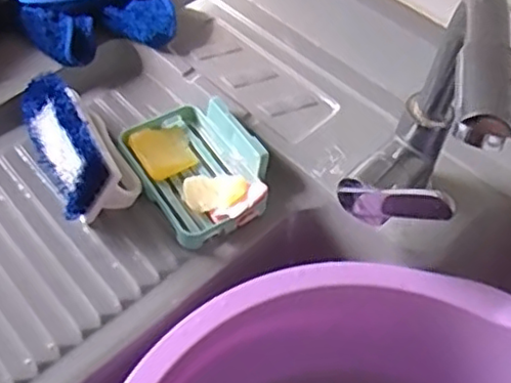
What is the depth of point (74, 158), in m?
0.582
